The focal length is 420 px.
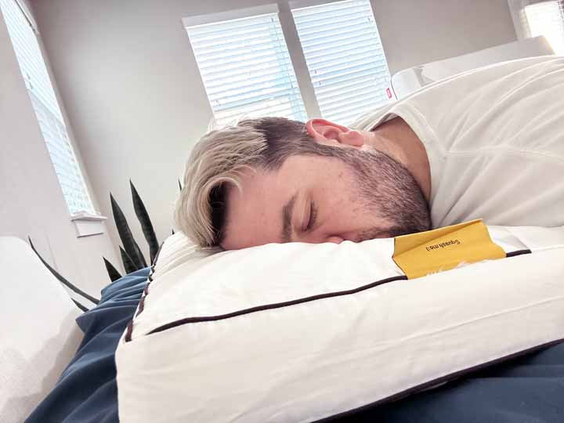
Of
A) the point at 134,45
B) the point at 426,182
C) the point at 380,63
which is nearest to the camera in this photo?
the point at 426,182

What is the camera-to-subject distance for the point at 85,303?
195cm

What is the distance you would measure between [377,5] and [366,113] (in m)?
3.50

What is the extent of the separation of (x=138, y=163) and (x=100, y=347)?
120 inches

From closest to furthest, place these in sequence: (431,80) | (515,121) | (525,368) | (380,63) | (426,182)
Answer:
(525,368)
(515,121)
(426,182)
(431,80)
(380,63)

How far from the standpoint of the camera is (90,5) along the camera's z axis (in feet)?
11.7

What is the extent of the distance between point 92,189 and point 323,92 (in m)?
2.32

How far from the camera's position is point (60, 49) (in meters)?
3.48

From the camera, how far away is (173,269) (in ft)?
2.51

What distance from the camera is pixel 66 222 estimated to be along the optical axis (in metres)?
2.24

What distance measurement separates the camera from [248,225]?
88 centimetres

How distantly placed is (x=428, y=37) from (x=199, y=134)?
8.65 feet

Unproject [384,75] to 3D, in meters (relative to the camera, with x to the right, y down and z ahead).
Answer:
(1.05, -1.39, 4.32)

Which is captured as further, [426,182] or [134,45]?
[134,45]

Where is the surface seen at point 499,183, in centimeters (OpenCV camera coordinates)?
(40, -5, 77)

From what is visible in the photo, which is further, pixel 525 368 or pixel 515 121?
pixel 515 121

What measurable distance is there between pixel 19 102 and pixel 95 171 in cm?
151

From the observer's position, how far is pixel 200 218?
0.93 meters

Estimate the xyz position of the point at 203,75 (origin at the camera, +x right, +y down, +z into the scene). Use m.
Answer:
(-0.72, -1.24, 3.83)

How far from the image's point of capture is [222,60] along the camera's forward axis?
3881 mm

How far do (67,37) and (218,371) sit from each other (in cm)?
390

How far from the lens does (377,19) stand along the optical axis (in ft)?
14.1
